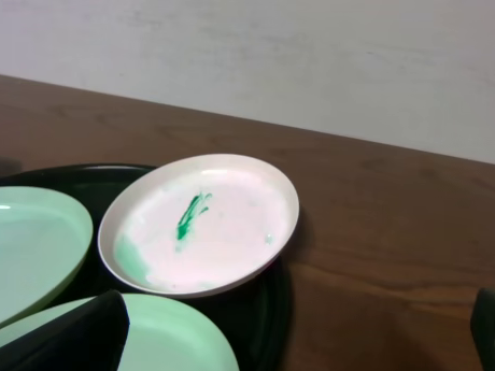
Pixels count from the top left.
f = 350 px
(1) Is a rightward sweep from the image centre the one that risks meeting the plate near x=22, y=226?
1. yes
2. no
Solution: 2. no
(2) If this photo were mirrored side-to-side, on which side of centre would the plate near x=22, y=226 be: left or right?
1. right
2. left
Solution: 1. right
